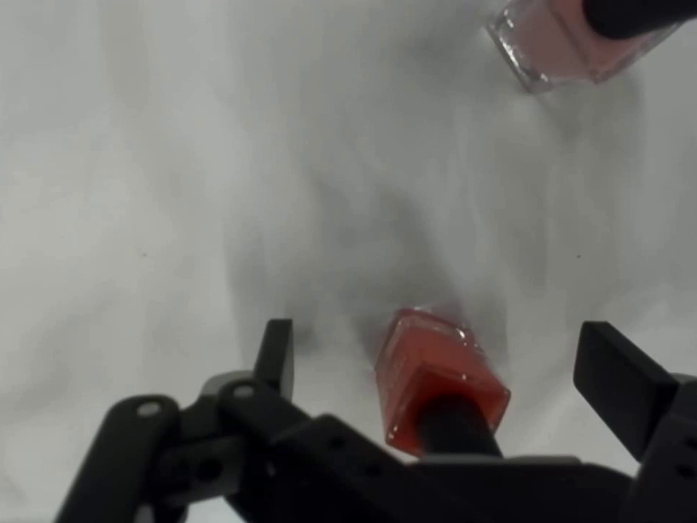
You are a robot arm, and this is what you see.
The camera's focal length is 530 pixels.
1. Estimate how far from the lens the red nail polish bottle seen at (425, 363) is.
149 millimeters.
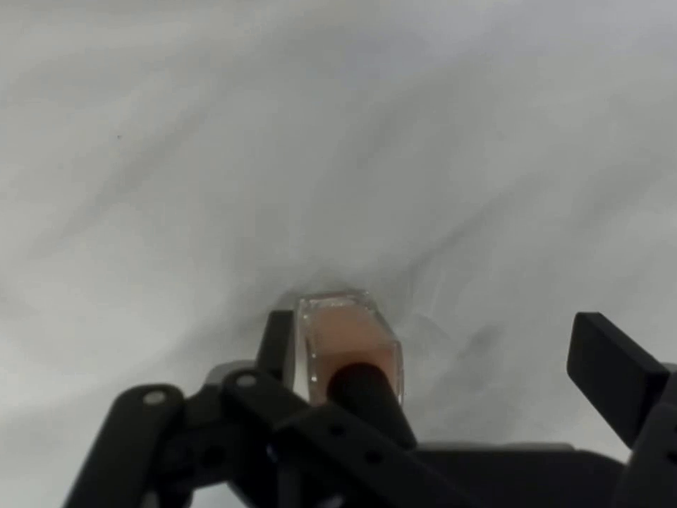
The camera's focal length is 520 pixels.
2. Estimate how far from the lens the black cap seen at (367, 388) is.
128 millimeters.
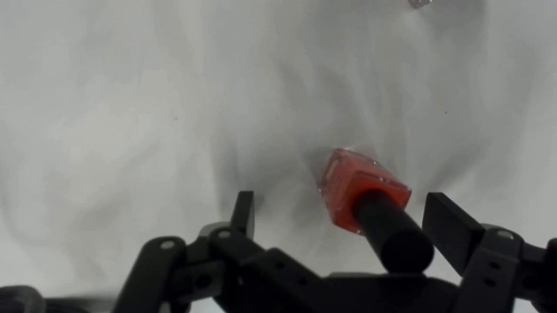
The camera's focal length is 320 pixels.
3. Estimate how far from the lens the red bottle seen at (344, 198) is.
143 millimeters.
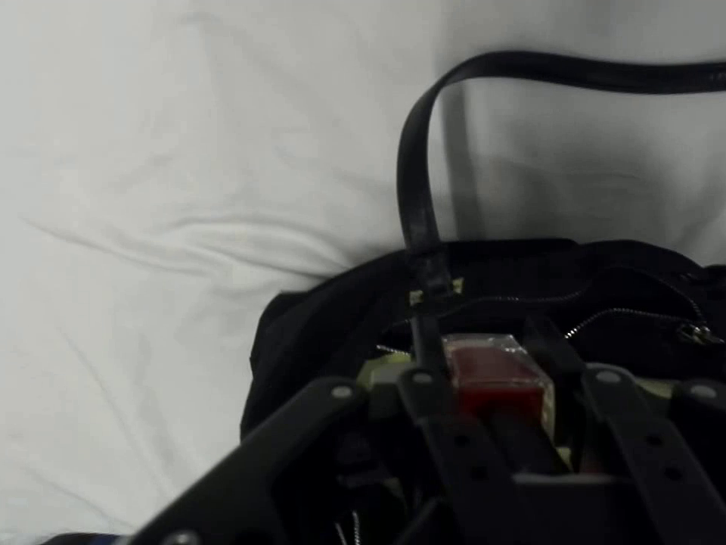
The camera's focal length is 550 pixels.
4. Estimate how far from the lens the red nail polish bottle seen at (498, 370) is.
141 millimeters.
